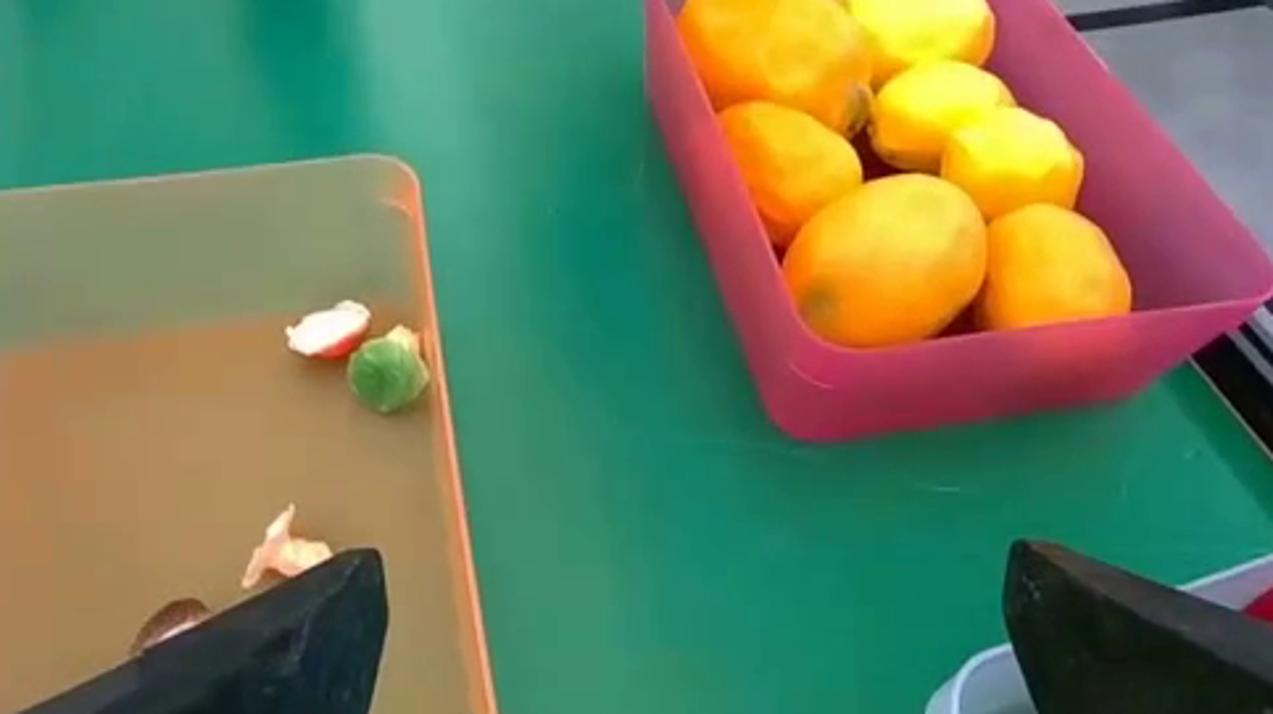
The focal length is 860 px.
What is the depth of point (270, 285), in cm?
33.9
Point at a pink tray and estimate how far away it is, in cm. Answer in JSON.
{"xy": [839, 393], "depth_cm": 30.2}
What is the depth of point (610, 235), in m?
0.392
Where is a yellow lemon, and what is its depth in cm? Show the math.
Location: (1008, 159)
Opposite edges: (941, 170), (1080, 152)
Apparent size = √((1080 - 941)² + (170 - 152)²) = 140 px
True size ≈ 5.7 cm
Distance = focal length × true size / apparent size = 860 × 5.7 / 140 = 35.0 cm
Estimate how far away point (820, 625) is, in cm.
29.3
